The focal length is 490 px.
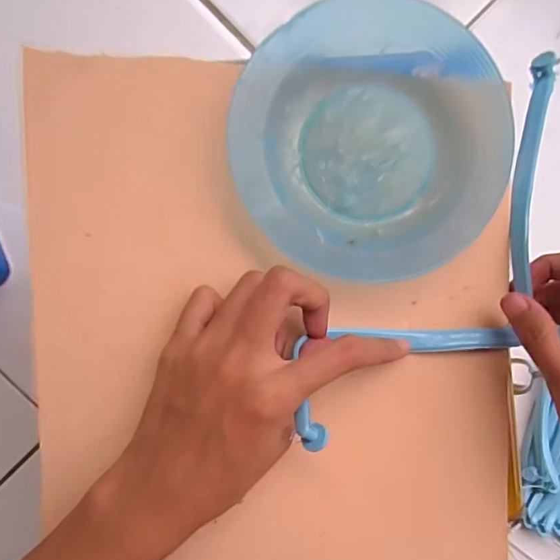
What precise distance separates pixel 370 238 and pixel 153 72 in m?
0.134

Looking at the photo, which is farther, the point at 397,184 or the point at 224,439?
the point at 397,184

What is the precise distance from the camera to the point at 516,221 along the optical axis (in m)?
0.245

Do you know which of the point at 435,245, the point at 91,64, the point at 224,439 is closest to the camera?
the point at 224,439

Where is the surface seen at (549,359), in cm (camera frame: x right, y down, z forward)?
(11.9, 3.5, 20.4)

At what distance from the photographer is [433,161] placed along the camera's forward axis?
0.250 meters

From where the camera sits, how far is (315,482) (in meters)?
0.242

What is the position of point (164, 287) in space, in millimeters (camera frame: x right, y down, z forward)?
(-56, 5, 252)

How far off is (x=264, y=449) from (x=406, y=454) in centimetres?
8.3

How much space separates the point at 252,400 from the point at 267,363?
1.8 cm

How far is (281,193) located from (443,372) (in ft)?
0.398

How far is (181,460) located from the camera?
0.669 feet

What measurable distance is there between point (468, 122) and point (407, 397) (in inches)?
5.49

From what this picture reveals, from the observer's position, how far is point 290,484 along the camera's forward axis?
9.52 inches

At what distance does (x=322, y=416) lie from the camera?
0.244 m

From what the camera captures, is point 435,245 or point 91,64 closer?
point 435,245

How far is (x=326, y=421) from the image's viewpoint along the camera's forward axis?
244 mm

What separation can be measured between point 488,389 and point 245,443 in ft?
0.421

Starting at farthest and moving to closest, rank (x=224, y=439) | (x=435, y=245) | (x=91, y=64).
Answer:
(x=91, y=64) > (x=435, y=245) > (x=224, y=439)

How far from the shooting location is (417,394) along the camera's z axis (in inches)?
9.64

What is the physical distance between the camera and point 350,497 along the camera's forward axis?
241 mm

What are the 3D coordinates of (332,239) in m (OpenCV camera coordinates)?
(0.027, -0.018, 0.240)
